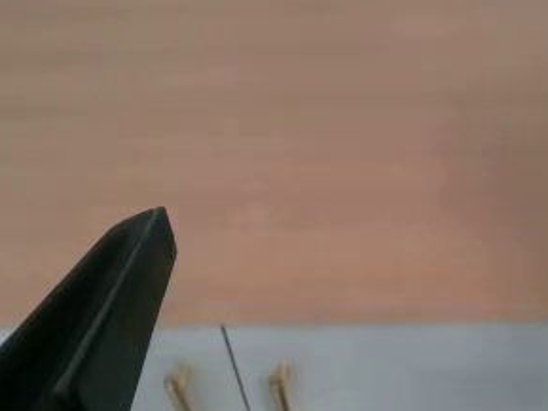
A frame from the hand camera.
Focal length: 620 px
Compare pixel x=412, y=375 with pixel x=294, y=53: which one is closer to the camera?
pixel x=412, y=375
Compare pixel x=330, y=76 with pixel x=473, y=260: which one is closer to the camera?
pixel x=473, y=260
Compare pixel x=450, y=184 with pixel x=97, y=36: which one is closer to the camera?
pixel x=450, y=184
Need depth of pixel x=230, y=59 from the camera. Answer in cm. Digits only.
69.2
